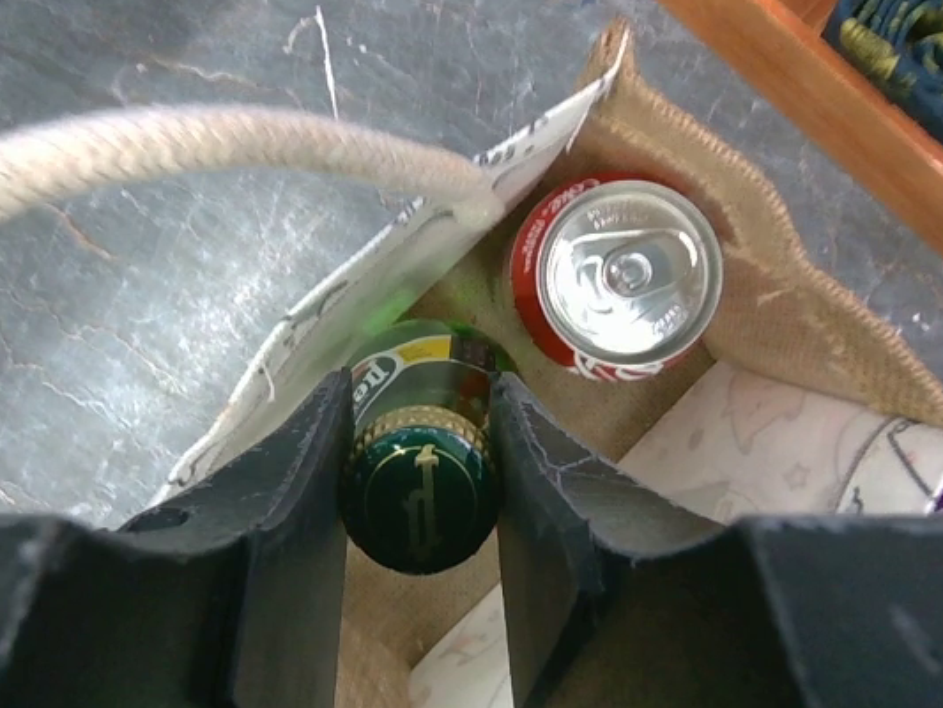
Q1. Quick check: the can seen at (614, 257) wider than 0.034 metres? Format: JSON
A1. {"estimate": true}

Q2. Distance of the canvas bag seen at (788, 324) from the lens, in metres? Format: JSON
A2. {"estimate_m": 0.195}

